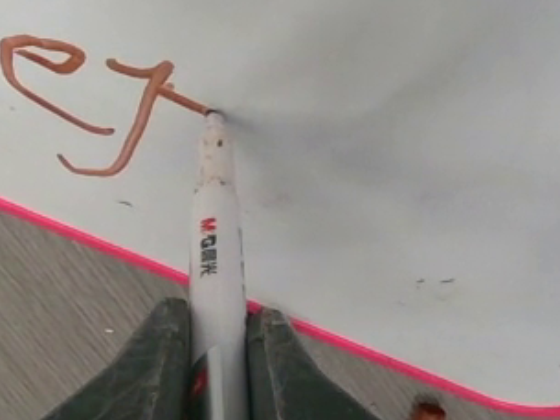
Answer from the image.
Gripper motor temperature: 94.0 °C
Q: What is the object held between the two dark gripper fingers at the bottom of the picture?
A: A white marker pen
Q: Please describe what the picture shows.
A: A robotic gripper holds a marker against a pale surface on which reddish-brown strokes have been drawn.
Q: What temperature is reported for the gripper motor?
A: The reported gripper motor temperature is 94.0 °C.
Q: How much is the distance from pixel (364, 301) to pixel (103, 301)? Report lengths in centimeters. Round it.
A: ~10 centimetres.
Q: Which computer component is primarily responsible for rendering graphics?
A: The graphics processing unit (GPU)
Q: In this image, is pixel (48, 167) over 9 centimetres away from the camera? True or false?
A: True.
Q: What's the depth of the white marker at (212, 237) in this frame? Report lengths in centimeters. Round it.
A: ~15 centimetres.
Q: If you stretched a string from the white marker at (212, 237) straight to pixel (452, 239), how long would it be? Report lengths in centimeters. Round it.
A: ~8 centimetres.
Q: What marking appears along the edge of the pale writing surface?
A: A bright pink line runs along its edge.
